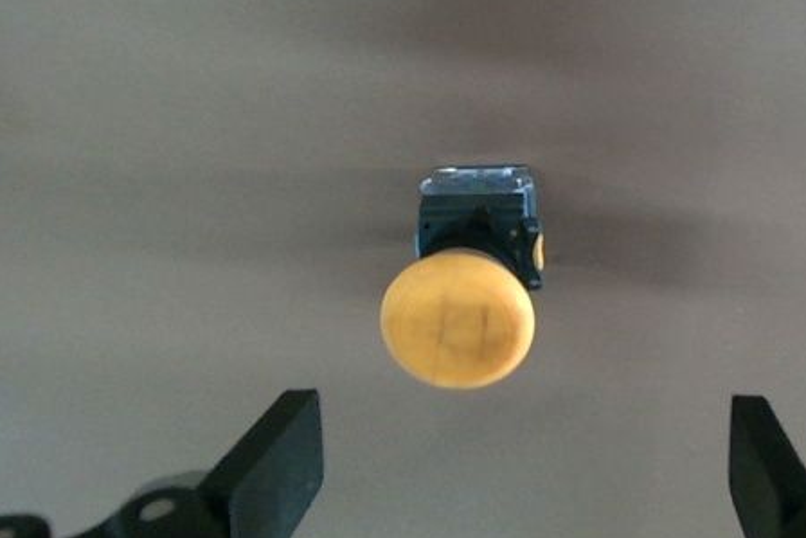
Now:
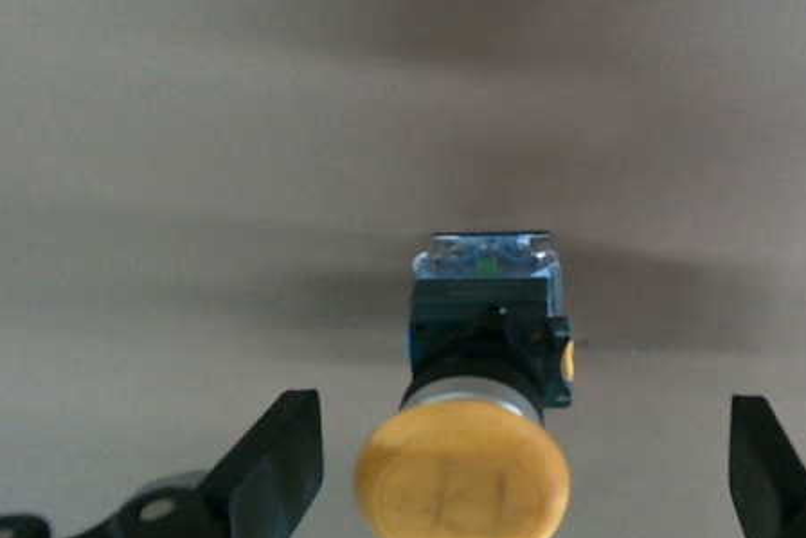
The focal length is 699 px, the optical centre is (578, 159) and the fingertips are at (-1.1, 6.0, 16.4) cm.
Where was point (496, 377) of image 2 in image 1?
[482, 249]
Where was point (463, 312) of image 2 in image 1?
[458, 215]
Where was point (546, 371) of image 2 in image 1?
[522, 260]
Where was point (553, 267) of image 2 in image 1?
[529, 187]
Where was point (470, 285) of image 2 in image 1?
[464, 198]
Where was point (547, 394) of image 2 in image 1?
[523, 276]
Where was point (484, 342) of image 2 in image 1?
[474, 231]
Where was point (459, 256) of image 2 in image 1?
[456, 181]
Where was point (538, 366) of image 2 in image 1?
[516, 255]
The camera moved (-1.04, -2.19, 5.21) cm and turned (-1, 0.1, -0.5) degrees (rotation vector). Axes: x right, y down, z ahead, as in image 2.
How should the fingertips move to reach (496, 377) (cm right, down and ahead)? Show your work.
Same point in image 1: (482, 249)
Lens distortion: small
With the camera's turn undone = (482, 249) rotated by (1, -0.1, 0.5) degrees = (480, 236)
Disparity in y = 236 - 377 = -141 px
Pixels from centre = 236 - 159 = 77 px
Depth = (focal length × move down - pixels from centre × move ahead) / disparity = (699 × (-2.19) - 77 × 5.21) / (-141) = (-1530.81 - 401.17) / (-141) = -1931.98 / (-141) = 13.7 cm
Right of the camera = (x - centre x) × depth / focal length = (496 - 578) × 13.7 / 699 = -1.6 cm
Down from the camera = (y - centre y) × depth / focal length = (377 - 159) × 13.7 / 699 = 4.3 cm
Offset = (right, down, depth) - fingertips = (-1.6, 4.3, 13.7) - (-1.1, 6.0, 16.4) = (-0.5, -1.7, -2.7) cm
Between the fingers? no
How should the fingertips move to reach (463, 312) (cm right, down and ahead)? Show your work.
Same point in image 1: (458, 215)
Lens distortion: small
With the camera's turn undone = (458, 215) rotated by (1, -0.1, 0.5) degrees = (456, 202)
Disparity in y = 202 - 312 = -110 px
Pixels from centre = 202 - 159 = 43 px
Depth = (focal length × move down - pixels from centre × move ahead) / disparity = (699 × (-2.19) - 43 × 5.21) / (-110) = (-1530.81 - 224.03) / (-110) = -1754.84 / (-110) = 16.0 cm
Right of the camera = (x - centre x) × depth / focal length = (463 - 578) × 16.0 / 699 = -2.6 cm
Down from the camera = (y - centre y) × depth / focal length = (312 - 159) × 16.0 / 699 = 3.5 cm
Offset = (right, down, depth) - fingertips = (-2.6, 3.5, 16.0) - (-1.1, 6.0, 16.4) = (-1.5, -2.5, -0.4) cm
Between the fingers? no
